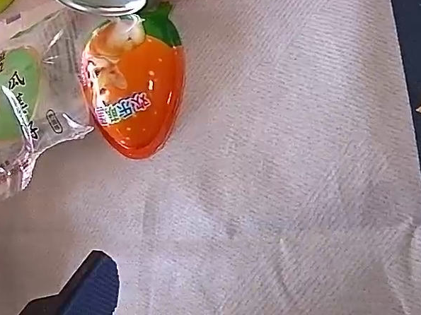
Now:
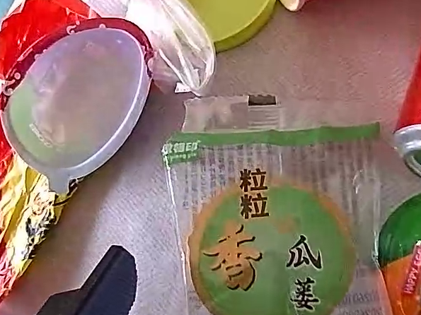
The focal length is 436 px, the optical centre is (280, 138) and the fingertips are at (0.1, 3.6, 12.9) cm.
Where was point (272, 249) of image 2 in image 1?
[2, 86]
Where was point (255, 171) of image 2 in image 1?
[1, 53]
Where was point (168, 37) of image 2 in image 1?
out of view
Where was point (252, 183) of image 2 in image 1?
out of view
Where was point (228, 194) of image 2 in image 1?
out of view
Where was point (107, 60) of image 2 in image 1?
out of view
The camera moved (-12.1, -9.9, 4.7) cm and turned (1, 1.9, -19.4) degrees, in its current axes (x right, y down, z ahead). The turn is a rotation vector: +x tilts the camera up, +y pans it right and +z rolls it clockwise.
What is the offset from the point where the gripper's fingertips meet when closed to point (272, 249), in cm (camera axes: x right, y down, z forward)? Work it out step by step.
Match in image 1: (2, 86)
Lens distortion: too large to triangulate
Depth ≈ 12.7 cm
Right of the camera = (x − centre x) × depth / focal length = (272 − 280) × 12.7 / 436 = -0.2 cm
Down from the camera = (y − centre y) × depth / focal length = (249 − 138) × 12.7 / 436 = 3.2 cm
Offset = (right, down, depth) − fingertips = (-0.2, 3.2, 12.7) − (0.1, 3.6, 12.9) = (-0.3, -0.4, -0.2) cm
Would the fingertips close on that exact spot? yes
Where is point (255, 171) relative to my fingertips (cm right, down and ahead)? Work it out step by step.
Match in image 1: (1, 53)
Lens distortion: too large to triangulate
Depth ≈ 14.0 cm
Right of the camera = (x − centre x) × depth / focal length = (255 − 280) × 14.0 / 436 = -0.8 cm
Down from the camera = (y − centre y) × depth / focal length = (171 − 138) × 14.0 / 436 = 1.1 cm
Offset = (right, down, depth) − fingertips = (-0.8, 1.1, 14.0) − (0.1, 3.6, 12.9) = (-0.9, -2.5, 1.1) cm
Would the fingertips close on that exact spot? no
